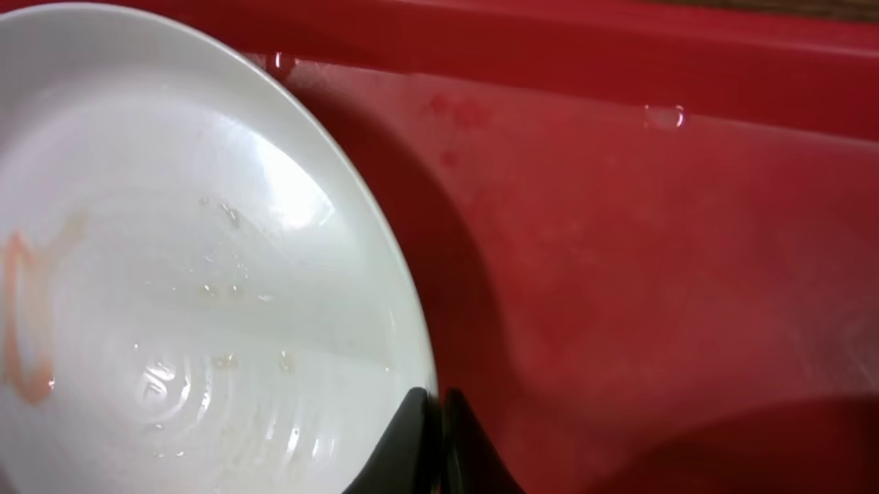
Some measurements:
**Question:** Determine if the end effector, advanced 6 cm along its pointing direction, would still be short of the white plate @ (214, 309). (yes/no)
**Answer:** No.

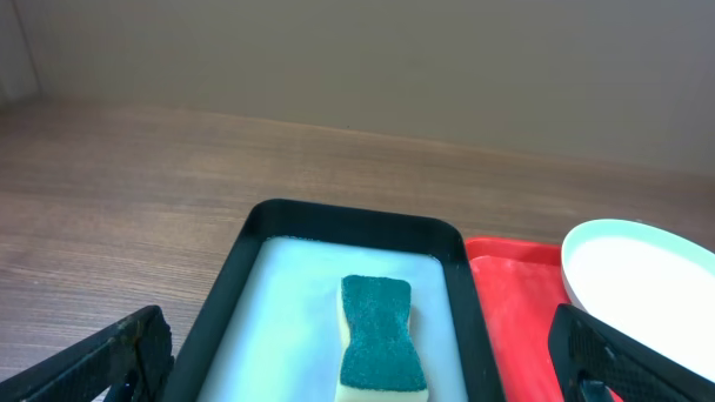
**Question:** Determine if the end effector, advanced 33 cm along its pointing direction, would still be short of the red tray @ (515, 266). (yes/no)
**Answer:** No.

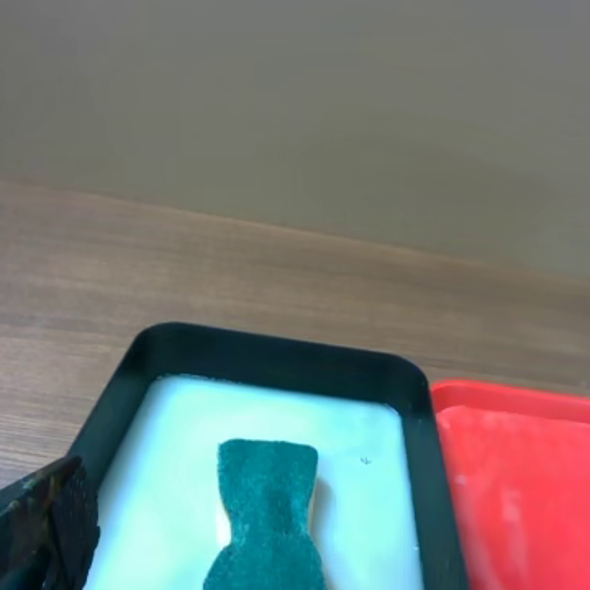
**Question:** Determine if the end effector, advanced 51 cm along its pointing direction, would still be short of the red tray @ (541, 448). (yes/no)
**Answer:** No.

